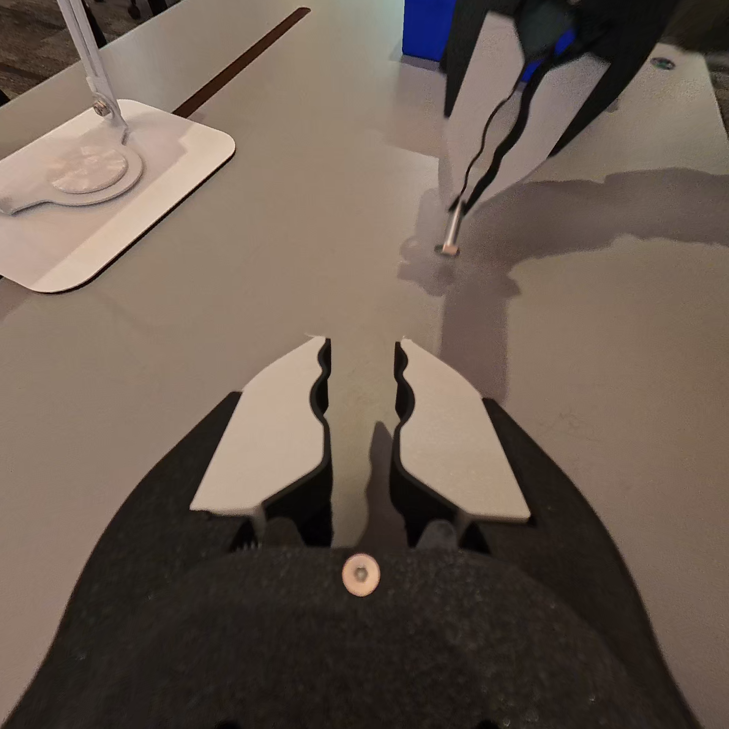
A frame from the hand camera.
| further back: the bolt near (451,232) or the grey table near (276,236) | The grey table |
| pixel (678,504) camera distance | 0.18 metres |
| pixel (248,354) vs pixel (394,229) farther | Pixel (394,229) |
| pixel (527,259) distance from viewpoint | 0.26 metres |
